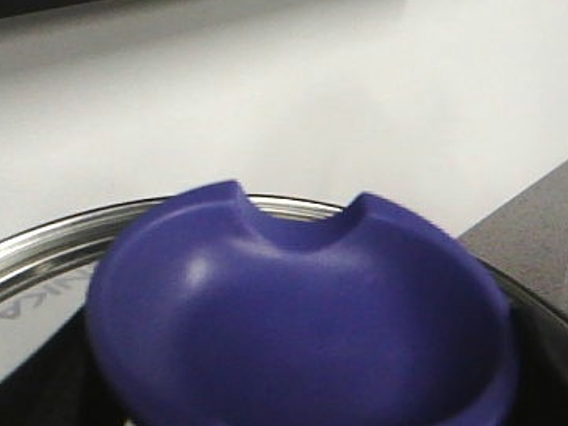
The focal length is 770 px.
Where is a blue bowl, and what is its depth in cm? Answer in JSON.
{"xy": [326, 362], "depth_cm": 10.5}
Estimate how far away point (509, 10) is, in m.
0.65
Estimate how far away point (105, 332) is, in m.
0.10
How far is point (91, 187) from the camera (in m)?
0.38
